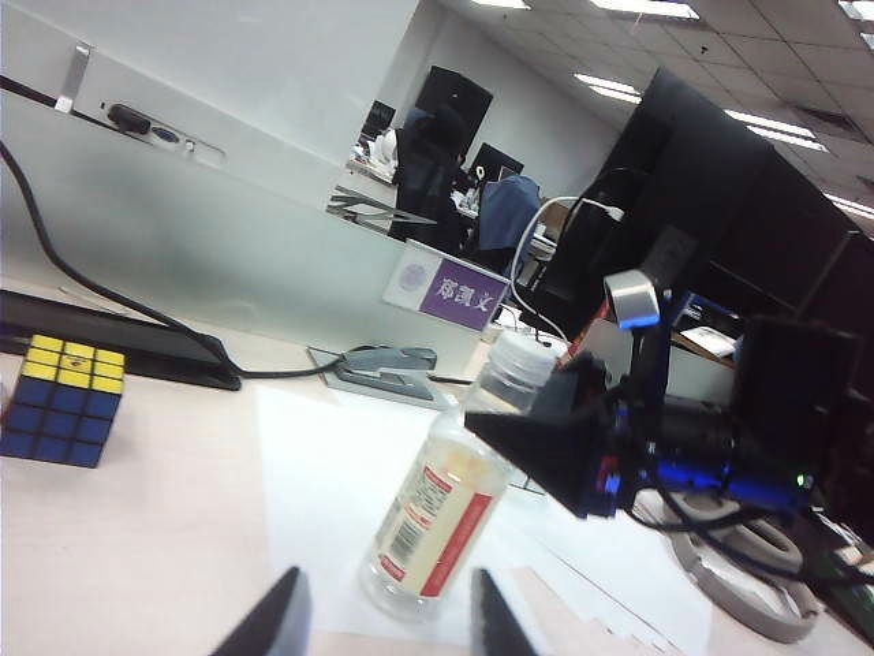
To approach the bottle at (456, 481) from the side away from the colour cube at (62, 409), do I come in from the left or right, in the camera view?
Answer: Right.
Which vertical line of a 3x3 composition grid lies farther from the colour cube at (62, 409): right or left?
Answer: Right.
